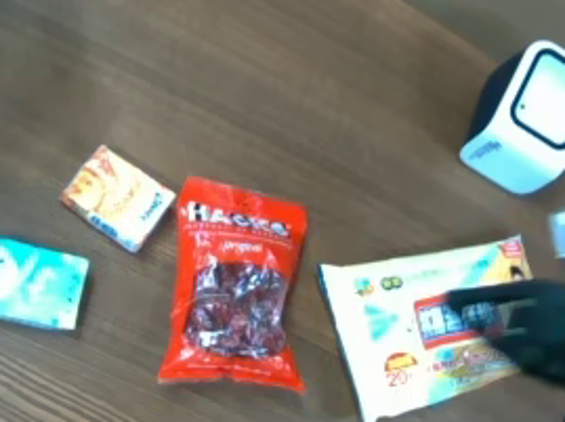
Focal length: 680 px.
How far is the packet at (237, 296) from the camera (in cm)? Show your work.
Real size ~ 15.3 cm
Endpoints: (231, 378), (245, 191)
Size in pixels = sqrt((245 - 231)**2 + (378 - 191)**2) = 188 px
Depth = focal length * real size / size in pixels = 680 * 15.3 / 188 = 55.3 cm
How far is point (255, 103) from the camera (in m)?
0.625
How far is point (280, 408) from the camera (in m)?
0.540
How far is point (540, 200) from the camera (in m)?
0.694
